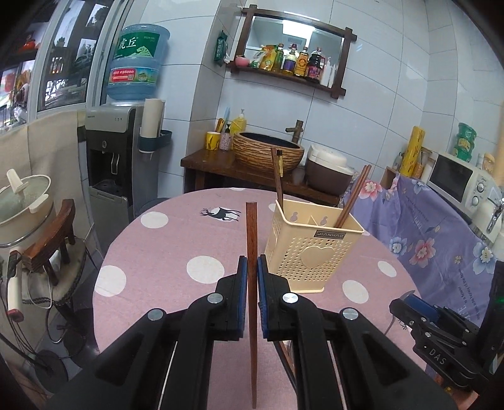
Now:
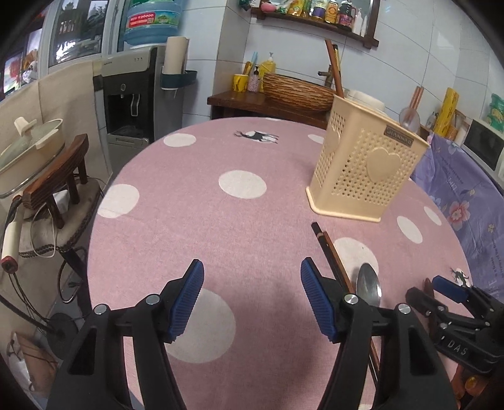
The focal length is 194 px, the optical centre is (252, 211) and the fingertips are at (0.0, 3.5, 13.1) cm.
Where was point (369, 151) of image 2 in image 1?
[302, 250]
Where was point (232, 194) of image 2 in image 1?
[196, 279]
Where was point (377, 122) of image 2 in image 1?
[308, 229]
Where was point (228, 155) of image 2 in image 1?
[194, 238]
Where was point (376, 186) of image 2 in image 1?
[313, 270]
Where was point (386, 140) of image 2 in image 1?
[317, 240]
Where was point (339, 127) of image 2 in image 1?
[277, 232]
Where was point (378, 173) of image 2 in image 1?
[313, 263]
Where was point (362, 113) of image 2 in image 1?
[292, 226]
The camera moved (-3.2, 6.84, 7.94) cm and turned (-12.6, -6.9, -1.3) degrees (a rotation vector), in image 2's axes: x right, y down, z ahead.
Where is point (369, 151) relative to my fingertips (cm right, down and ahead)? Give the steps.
Match in image 1: (302, 250)
Lens distortion: too large to triangulate
Estimated depth ≈ 18.8 cm
Right of the camera ≈ 13.6 cm
Down from the camera ≈ -7.0 cm
Offset = (right, down, depth) − fingertips = (13.6, -7.0, 18.8) − (0.0, 3.5, 13.1) = (13.6, -10.5, 5.7) cm
Between the fingers? no
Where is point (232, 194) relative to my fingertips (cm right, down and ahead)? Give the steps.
Match in image 1: (196, 279)
Lens distortion: too large to triangulate
Estimated depth ≈ 26.3 cm
Right of the camera = (x − centre x) × depth / focal length = (232 − 252) × 26.3 / 194 = -2.7 cm
Down from the camera = (y − centre y) × depth / focal length = (194 − 211) × 26.3 / 194 = -2.3 cm
Offset = (right, down, depth) − fingertips = (-2.7, -2.3, 26.3) − (0.0, 3.5, 13.1) = (-2.7, -5.8, 13.2) cm
Between the fingers? no
